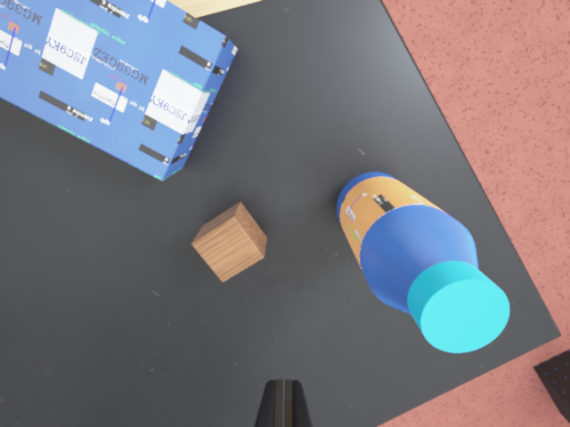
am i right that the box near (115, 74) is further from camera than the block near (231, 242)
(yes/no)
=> no
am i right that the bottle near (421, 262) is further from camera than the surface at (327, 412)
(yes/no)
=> no
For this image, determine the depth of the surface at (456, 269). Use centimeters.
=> 11.3 centimeters
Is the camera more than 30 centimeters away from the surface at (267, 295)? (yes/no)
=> no
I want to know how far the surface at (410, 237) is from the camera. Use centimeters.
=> 13.2 centimeters
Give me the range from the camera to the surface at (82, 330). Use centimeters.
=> 26.4 centimeters
